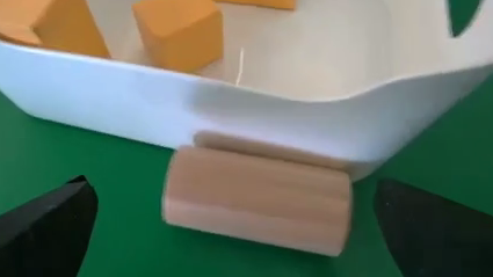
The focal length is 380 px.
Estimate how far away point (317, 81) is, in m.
0.170
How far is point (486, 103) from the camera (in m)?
0.153
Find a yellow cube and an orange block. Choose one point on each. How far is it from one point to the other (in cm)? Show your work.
Yellow cube: pixel (175, 14), depth ≈ 15.7 cm
Orange block: pixel (29, 9), depth ≈ 12.2 cm
Gap in the image plane ≈ 4.6 cm
Depth gap = 15.7 − 12.2 = 3.5 cm
Total distance = √(gap in the image plane² + depth gap²) = √(4.6² + 3.5²) = 5.8 cm
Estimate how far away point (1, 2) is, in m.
0.125
